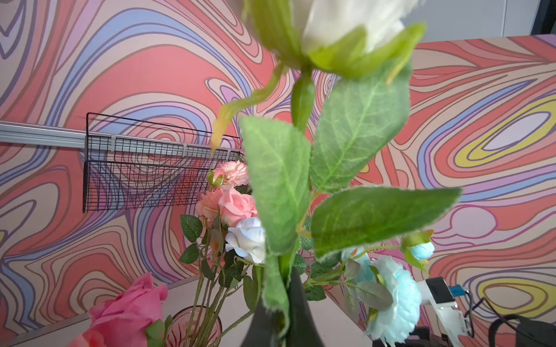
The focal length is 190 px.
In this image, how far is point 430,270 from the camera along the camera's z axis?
61.2cm

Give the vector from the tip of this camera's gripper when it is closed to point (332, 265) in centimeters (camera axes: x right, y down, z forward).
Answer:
(7.0, 6.7, 16.5)

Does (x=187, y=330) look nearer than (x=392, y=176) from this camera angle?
Yes

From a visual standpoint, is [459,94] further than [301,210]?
Yes

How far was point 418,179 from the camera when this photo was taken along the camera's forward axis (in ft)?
2.089

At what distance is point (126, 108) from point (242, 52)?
0.352m

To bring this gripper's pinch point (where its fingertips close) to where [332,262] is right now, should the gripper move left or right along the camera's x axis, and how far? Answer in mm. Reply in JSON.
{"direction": "right", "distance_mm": 71}

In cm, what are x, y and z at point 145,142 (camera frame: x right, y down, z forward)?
(-32.4, -6.4, 46.7)

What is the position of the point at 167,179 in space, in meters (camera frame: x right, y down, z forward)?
(-0.334, 0.025, 0.576)

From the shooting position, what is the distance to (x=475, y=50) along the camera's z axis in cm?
54.3

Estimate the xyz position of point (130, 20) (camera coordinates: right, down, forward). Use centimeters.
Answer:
(-32.6, -30.6, 42.3)

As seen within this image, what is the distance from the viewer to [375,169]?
29.03 inches

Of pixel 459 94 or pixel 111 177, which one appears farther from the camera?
pixel 459 94

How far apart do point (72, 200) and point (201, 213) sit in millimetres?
375

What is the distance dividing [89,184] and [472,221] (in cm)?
100.5

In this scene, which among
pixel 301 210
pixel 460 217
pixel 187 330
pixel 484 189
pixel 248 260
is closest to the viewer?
pixel 301 210

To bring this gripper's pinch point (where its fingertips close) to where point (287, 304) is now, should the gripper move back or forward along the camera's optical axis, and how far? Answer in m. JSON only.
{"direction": "back", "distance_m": 0.026}

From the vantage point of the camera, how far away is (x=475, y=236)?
0.540 metres

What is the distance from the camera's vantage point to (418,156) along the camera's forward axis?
638mm

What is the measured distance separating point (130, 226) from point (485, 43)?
109.6cm

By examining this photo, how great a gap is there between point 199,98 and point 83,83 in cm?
24.1

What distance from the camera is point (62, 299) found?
0.497 meters

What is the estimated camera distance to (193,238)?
0.337m

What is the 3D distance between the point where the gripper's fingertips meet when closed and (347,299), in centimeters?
16.9

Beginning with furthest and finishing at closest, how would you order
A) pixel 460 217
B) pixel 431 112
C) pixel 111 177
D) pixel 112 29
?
pixel 431 112 > pixel 460 217 > pixel 111 177 > pixel 112 29

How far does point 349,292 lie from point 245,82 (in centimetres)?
61.3

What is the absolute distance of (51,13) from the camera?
1.159 ft
